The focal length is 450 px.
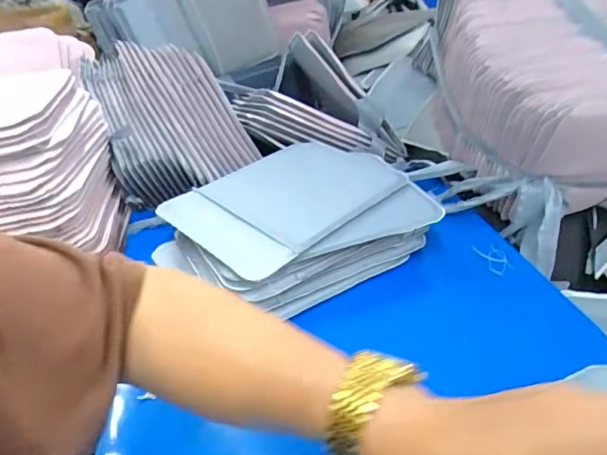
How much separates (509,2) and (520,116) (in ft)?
0.688

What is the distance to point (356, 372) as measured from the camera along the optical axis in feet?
0.822

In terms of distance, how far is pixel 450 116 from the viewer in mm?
805

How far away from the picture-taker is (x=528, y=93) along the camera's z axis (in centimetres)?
59.6

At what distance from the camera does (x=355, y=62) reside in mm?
1166

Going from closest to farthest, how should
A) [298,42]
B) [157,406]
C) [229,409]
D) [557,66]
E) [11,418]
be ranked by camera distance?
[11,418], [229,409], [157,406], [557,66], [298,42]

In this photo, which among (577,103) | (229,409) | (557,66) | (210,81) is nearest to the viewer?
(229,409)

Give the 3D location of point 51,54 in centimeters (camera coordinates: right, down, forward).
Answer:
(-47.1, -32.3, 83.8)

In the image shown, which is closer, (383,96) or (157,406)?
(157,406)

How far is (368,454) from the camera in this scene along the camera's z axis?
22.3cm

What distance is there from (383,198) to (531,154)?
0.716 ft

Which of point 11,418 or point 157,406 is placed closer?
point 11,418

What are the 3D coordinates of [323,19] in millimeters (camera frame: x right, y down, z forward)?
(49, -516, 1112)

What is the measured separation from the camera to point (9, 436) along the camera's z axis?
23.3 centimetres

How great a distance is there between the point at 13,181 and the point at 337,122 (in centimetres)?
53.4

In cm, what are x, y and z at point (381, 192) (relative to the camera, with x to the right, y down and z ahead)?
(11.1, -4.9, 63.2)

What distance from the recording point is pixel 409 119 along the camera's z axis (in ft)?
3.232

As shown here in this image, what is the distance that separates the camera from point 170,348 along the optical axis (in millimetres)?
284

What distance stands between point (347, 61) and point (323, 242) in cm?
76.9

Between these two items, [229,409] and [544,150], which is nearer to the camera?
[229,409]

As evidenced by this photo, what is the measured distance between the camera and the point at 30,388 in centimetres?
23.8

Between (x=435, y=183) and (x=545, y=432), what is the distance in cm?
61.0

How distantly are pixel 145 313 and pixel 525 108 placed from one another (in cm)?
54.7
